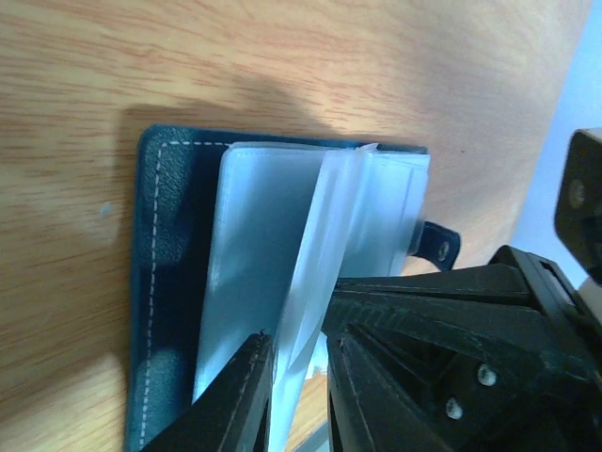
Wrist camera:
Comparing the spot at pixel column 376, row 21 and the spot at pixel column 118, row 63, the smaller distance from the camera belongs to the spot at pixel column 118, row 63.
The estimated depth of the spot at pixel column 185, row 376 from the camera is one hundred six millimetres.
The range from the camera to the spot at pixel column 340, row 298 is one hundred thirty-five millimetres.
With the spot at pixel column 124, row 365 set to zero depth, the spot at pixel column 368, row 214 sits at sixty-six millimetres.
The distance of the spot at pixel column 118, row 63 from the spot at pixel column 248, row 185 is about forty-two millimetres.
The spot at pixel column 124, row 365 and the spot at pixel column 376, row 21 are one hundred thirty-five millimetres apart.
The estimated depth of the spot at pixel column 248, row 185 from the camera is one hundred millimetres.
